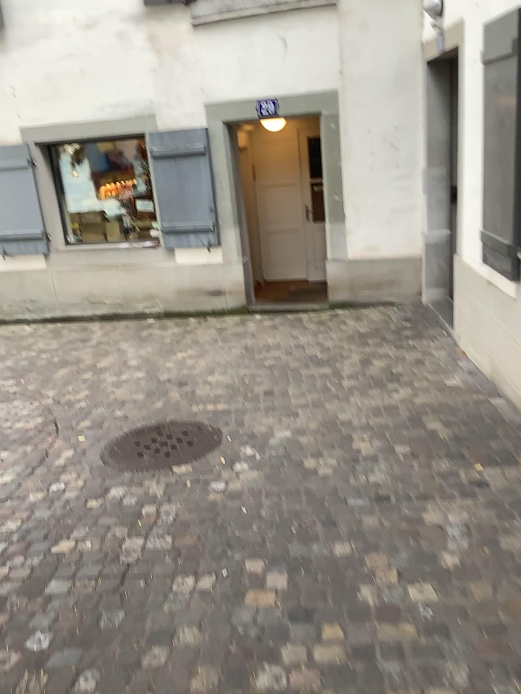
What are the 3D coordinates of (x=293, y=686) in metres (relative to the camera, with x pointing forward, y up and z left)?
(1.97, -1.01, -0.10)

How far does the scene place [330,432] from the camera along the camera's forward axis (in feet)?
12.4

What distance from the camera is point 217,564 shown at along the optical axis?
2.64m

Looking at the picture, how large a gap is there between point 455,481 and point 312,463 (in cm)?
74

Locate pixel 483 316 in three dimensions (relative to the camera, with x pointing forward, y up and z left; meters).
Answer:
(4.46, 0.21, -1.53)

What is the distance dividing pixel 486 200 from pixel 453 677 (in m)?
2.95

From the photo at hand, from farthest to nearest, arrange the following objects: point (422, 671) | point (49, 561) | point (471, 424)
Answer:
point (471, 424) > point (49, 561) > point (422, 671)

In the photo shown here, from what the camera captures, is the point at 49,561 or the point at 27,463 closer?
the point at 49,561

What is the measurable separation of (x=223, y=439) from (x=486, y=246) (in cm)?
203

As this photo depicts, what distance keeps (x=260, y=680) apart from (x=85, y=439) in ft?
8.02

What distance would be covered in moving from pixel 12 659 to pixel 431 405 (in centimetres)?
266

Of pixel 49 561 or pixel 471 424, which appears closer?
pixel 49 561

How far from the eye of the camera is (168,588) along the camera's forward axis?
2.52 m

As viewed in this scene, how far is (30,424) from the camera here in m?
4.55

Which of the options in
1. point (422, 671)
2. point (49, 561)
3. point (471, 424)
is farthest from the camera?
point (471, 424)

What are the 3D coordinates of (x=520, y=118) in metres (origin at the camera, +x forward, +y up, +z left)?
(3.46, 1.23, -1.40)

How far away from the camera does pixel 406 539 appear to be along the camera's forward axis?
2643 millimetres

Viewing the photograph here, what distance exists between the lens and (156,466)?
3.62 meters

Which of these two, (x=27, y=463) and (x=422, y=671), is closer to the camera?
(x=422, y=671)

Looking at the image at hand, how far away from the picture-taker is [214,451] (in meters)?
3.72

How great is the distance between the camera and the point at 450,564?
8.02 ft

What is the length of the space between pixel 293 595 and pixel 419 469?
1.10 metres

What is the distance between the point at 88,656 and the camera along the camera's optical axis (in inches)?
87.0
